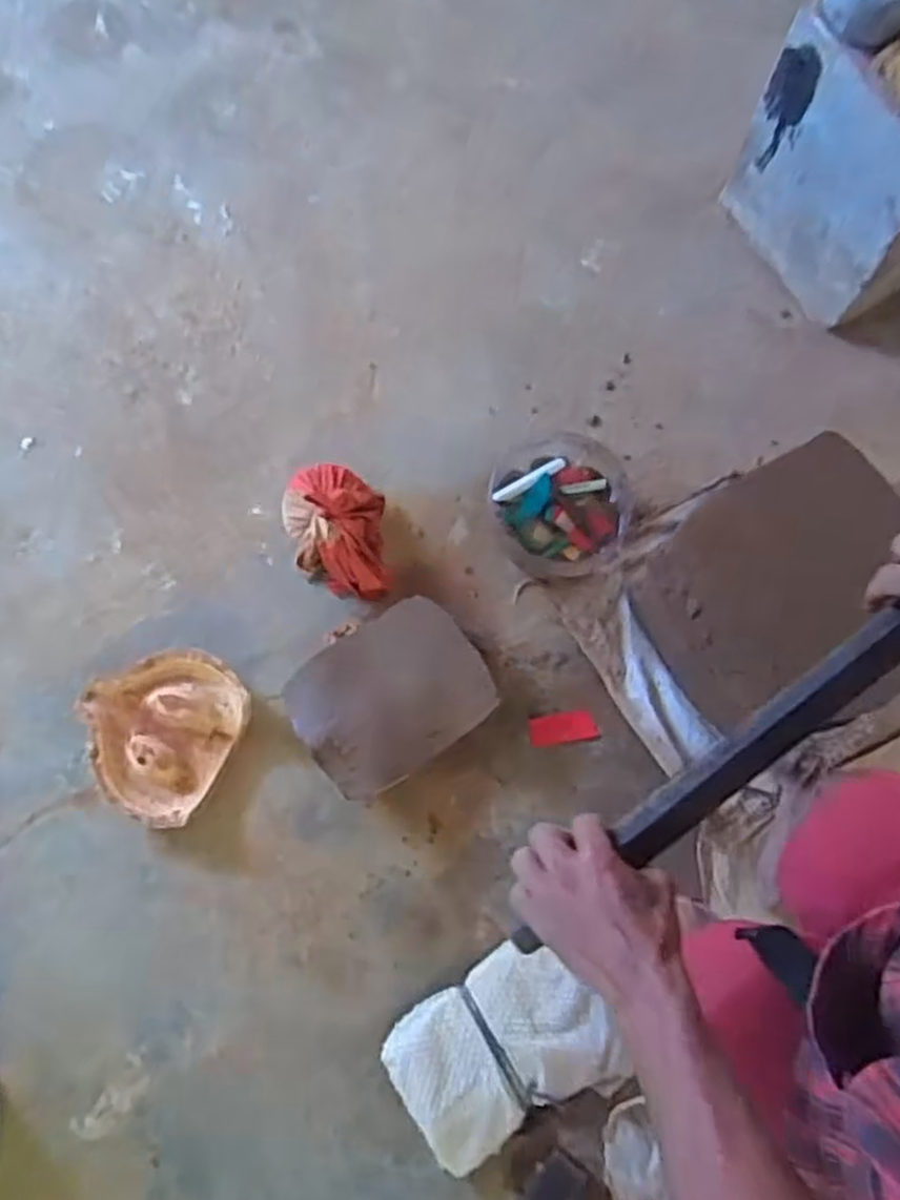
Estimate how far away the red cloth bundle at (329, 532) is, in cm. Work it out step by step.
Edges: (338, 464), (339, 597)
Real size ~ 22.8 cm
Size in pixels = sqrt((339 - 338)**2 + (597 - 464)**2) = 133 px
Focal length ~ 830 px
Depth = focal length * real size / size in pixels = 830 * 22.8 / 133 = 142.3 cm
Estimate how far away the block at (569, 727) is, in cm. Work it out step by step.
Edges: (528, 733), (596, 723)
Real size ~ 11.7 cm
Size in pixels = sqrt((596 - 528)**2 + (733 - 723)**2) = 69 px
Depth = focal length * real size / size in pixels = 830 * 11.7 / 69 = 140.7 cm
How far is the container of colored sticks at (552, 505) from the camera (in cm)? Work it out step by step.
Edges: (563, 433), (562, 578)
Real size ~ 25.6 cm
Size in pixels = sqrt((563 - 562)**2 + (578 - 433)**2) = 145 px
Depth = focal length * real size / size in pixels = 830 * 25.6 / 145 = 146.5 cm
